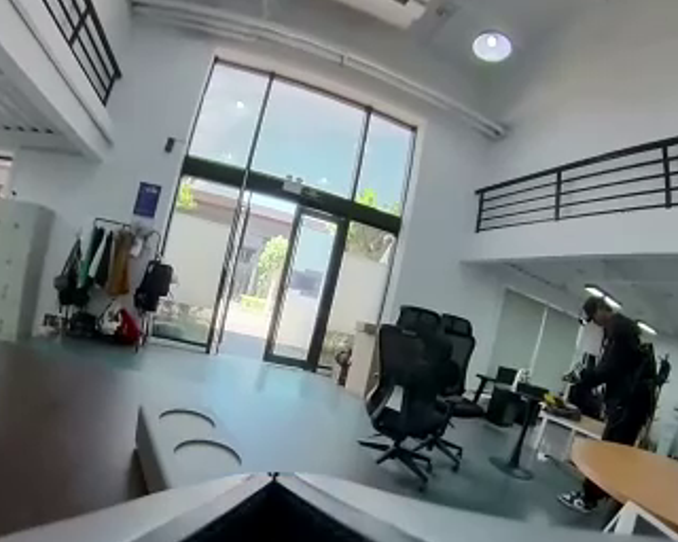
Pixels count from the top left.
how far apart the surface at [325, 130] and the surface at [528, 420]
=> Measured in 3D, the distance from the surface at [325, 130] to the surface at [528, 420] is 3.63 m.
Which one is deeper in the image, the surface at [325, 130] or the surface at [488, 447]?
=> As for the surface at [488, 447] and the surface at [325, 130], the farther away is the surface at [325, 130].
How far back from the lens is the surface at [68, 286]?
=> The range from the camera to the surface at [68, 286] is 2.37 m.
